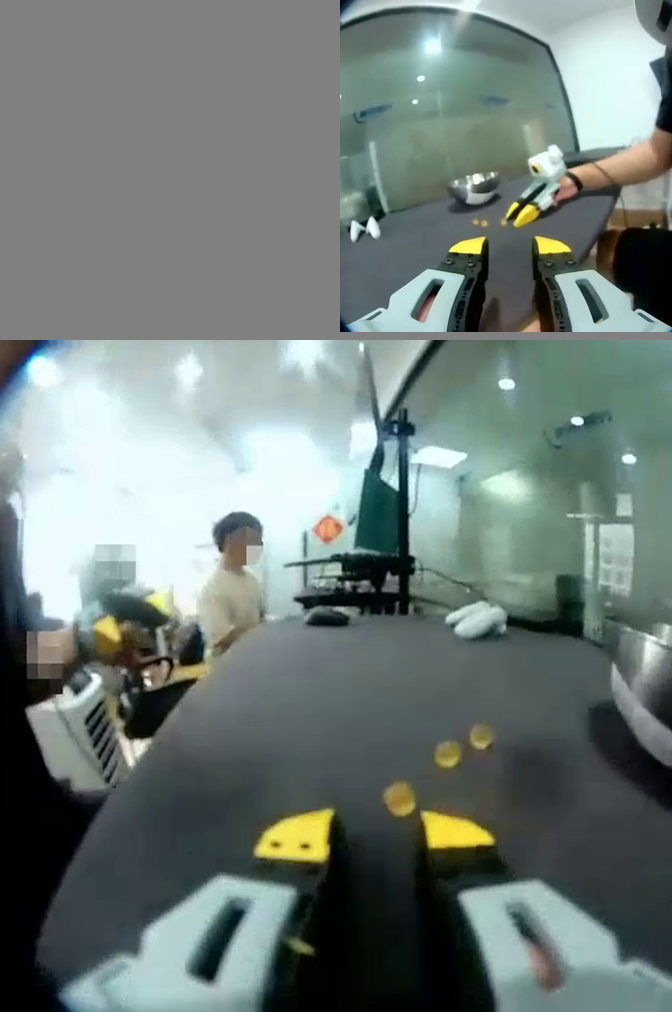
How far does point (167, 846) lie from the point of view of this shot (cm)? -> 10.8 cm
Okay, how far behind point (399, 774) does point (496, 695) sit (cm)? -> 8.6 cm
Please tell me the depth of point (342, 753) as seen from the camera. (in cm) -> 18.3 cm
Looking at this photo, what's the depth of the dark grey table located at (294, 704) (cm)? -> 25.8 cm
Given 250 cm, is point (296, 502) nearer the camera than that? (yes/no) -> No
